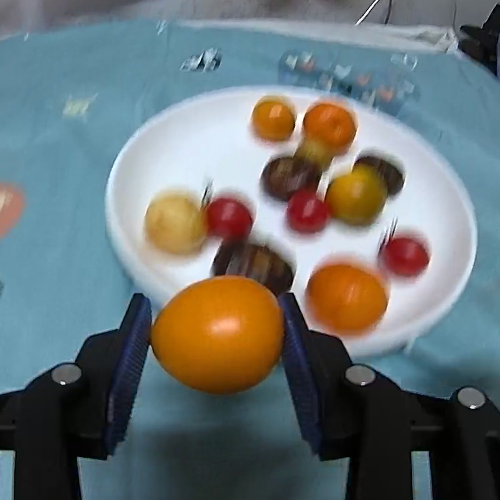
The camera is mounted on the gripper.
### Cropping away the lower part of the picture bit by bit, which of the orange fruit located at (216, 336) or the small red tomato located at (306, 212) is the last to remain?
The small red tomato

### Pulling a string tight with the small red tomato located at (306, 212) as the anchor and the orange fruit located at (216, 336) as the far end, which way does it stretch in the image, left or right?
Left

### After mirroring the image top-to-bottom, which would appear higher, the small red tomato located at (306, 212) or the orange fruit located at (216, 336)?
The orange fruit

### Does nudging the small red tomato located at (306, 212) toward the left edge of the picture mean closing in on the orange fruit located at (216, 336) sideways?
Yes

